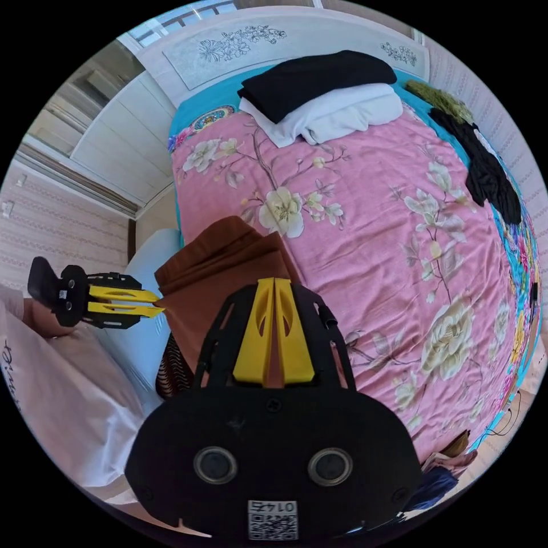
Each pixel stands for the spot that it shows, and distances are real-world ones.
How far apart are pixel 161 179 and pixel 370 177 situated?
1.38m

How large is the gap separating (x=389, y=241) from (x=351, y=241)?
64mm

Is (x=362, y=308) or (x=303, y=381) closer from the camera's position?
(x=303, y=381)

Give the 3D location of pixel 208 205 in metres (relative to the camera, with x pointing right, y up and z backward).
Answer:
(-0.131, 0.144, -0.272)

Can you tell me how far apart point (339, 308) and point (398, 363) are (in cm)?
13.6

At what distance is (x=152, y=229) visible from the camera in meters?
1.01

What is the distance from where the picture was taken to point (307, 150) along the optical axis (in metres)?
0.23

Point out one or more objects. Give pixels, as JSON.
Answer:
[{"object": "pants", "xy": [222, 268]}]

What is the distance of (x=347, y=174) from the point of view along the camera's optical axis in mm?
221

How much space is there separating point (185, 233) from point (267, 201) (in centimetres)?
18.0

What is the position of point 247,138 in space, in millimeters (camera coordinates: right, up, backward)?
(-62, 306, -261)

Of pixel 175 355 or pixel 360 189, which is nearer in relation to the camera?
pixel 360 189

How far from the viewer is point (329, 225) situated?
22.1cm

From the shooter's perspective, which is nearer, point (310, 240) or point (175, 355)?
point (310, 240)

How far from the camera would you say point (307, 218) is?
0.23 meters

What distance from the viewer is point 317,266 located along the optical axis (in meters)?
0.22

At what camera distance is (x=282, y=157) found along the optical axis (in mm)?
241

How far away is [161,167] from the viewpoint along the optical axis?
2.607 feet
